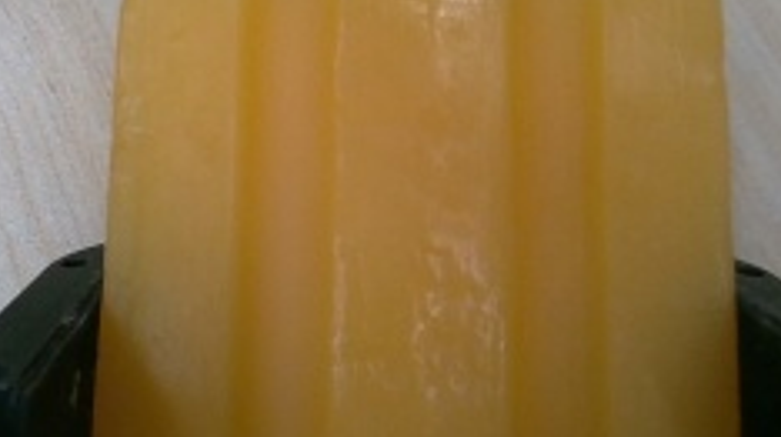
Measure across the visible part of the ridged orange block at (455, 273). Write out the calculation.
True size ≈ 6.3 cm
Edge pixels: (108, 273), (729, 273)
Size in pixels = 729 - 108 = 621 px
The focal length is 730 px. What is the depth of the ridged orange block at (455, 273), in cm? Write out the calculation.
Distance from the camera = focal length · true size / size in pixels = 730 · 6.3 / 621 = 7.4 cm
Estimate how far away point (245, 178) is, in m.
0.073
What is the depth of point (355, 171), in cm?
7.1
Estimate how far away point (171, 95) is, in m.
0.076
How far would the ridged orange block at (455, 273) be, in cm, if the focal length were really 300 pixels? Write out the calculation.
Distance from the camera = focal length · true size / size in pixels = 300 · 6.3 / 621 = 3.0 cm
